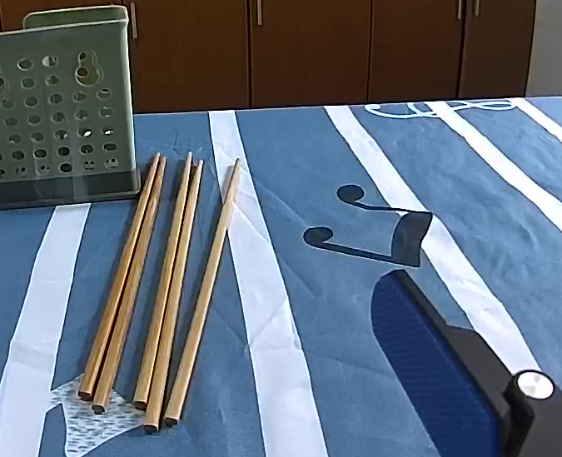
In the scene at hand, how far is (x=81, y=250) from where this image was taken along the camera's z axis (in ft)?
1.084

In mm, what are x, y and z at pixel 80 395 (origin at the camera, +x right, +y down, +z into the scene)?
(-93, 86, 232)

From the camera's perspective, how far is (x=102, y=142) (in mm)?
362

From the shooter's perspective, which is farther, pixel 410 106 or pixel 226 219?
pixel 410 106

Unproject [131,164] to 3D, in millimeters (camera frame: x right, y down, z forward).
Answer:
(-115, -49, 381)

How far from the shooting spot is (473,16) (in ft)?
5.355

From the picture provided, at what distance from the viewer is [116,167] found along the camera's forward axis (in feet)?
1.242

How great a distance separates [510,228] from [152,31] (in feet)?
4.252

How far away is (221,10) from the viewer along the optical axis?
1.417 metres

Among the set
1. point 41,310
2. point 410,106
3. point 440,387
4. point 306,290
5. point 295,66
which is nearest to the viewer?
point 440,387

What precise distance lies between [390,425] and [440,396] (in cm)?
16.1

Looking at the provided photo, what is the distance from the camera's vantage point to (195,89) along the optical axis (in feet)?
5.030

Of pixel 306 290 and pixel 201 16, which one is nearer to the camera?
pixel 306 290

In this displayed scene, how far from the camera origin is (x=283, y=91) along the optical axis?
1.617 metres

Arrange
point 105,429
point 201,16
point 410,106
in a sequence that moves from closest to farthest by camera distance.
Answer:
point 105,429 < point 410,106 < point 201,16

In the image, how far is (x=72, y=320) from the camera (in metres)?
0.276

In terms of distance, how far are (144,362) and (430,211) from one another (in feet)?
0.810

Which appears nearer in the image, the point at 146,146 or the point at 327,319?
the point at 327,319

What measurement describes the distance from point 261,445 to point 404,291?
14.6 cm

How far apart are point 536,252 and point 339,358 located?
18.2 cm

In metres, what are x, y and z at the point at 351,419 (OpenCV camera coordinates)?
(0.038, 0.093, 0.239)

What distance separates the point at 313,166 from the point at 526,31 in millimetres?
1722

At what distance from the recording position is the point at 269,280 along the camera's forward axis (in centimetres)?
32.2
